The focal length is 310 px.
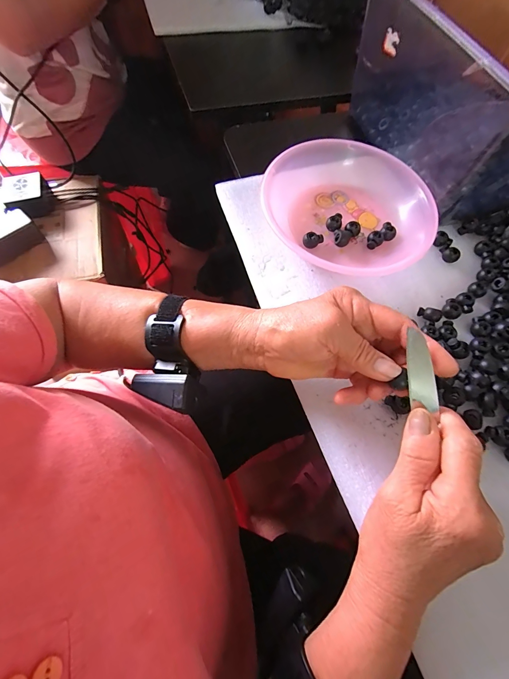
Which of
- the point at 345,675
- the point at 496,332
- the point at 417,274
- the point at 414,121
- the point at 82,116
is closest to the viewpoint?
the point at 345,675

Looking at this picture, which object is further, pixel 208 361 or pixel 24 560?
pixel 208 361

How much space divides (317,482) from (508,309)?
74.2 cm

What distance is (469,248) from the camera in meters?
0.365

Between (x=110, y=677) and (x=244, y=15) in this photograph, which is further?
(x=244, y=15)

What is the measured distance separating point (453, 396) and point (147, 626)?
28.6 cm

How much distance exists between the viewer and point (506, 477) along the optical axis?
0.268 metres

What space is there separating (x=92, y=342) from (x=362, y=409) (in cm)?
26.2

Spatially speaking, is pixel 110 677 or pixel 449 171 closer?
pixel 110 677

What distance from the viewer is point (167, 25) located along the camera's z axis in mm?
507

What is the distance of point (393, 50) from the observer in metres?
0.351

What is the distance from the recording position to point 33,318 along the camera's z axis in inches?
9.31

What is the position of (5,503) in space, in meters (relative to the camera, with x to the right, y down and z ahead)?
(-0.123, 0.081, 0.153)

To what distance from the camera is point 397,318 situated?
9.07 inches

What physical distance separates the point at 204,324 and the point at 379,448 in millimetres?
188

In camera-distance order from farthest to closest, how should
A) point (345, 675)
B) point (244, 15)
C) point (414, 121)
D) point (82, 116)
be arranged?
point (82, 116), point (244, 15), point (414, 121), point (345, 675)

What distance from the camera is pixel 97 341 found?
29.2 cm

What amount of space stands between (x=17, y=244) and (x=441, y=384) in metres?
0.778

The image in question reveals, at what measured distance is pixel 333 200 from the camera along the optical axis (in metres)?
0.379

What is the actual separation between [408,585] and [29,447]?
240 millimetres

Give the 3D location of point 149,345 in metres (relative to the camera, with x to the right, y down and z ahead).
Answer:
(-0.096, 0.005, 0.282)

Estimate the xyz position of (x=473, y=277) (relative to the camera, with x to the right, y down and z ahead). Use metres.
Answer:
(0.246, -0.070, 0.348)

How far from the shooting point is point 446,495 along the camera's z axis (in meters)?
0.191
